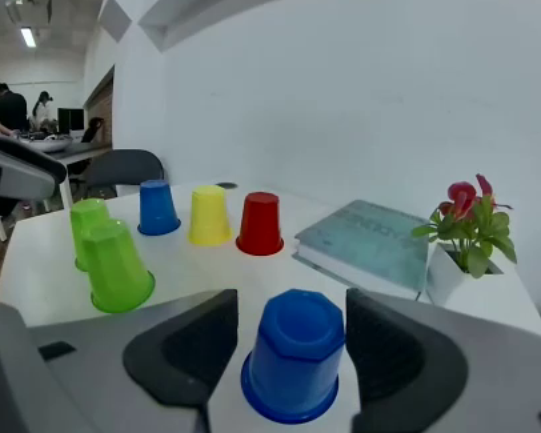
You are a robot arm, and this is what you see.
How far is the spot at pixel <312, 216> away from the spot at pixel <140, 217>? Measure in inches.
About 12.7 in.
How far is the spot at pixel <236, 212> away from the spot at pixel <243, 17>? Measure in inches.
About 24.9 in.
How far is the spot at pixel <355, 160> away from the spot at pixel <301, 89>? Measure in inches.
About 8.9 in.
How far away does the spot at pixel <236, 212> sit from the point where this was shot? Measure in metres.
About 0.421 m.
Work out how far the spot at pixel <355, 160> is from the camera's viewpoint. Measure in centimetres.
About 41.7 cm.
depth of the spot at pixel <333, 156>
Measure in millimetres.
About 446 mm.
